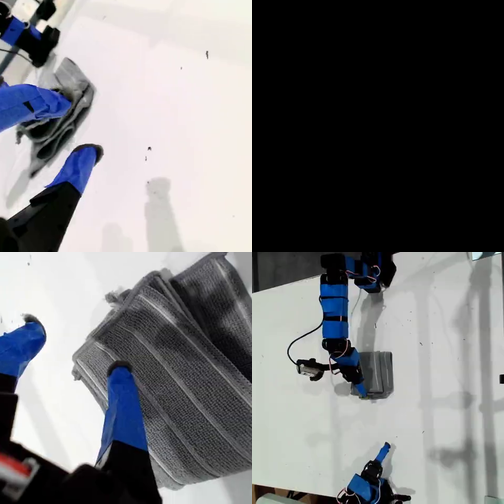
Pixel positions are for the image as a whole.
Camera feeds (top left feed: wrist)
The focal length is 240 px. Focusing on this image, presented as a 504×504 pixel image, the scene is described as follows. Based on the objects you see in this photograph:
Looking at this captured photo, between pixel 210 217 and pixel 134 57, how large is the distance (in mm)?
177

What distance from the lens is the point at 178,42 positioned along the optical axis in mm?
214

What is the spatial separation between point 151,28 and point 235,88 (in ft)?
0.429

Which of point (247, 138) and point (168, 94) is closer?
point (247, 138)

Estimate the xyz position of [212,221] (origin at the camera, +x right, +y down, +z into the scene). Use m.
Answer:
(0.049, 0.055, 0.140)

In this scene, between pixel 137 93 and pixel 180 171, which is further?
pixel 137 93

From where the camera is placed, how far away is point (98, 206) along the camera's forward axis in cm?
21.1

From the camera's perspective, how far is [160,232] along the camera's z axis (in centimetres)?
16.0

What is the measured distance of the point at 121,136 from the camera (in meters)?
0.225

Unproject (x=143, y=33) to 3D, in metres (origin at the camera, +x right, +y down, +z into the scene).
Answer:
(0.019, -0.102, 0.263)

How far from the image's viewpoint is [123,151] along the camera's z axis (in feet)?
0.706

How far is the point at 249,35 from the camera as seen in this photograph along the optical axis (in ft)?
0.540

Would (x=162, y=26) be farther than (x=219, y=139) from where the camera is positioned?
Yes

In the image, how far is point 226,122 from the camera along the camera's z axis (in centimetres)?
15.5

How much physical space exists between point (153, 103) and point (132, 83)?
44 mm

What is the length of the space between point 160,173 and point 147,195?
0.063ft

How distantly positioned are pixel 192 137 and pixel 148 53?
0.363 feet

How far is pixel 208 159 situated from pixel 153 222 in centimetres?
5.8

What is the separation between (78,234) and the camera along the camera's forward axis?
21.4 centimetres

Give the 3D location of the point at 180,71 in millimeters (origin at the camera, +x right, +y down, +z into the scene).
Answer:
(45, -45, 200)

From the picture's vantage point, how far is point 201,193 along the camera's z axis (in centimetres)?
15.0
